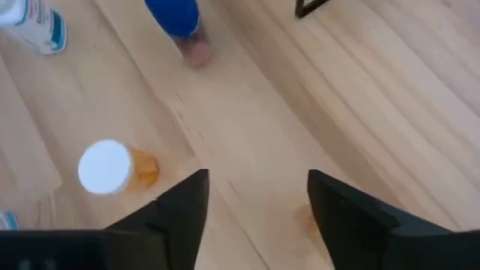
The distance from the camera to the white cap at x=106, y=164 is 19.5 cm.
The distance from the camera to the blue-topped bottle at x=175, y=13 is 19.7 cm.
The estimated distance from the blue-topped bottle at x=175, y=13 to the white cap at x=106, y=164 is 13.5 cm.
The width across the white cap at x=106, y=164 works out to 4.6 cm.
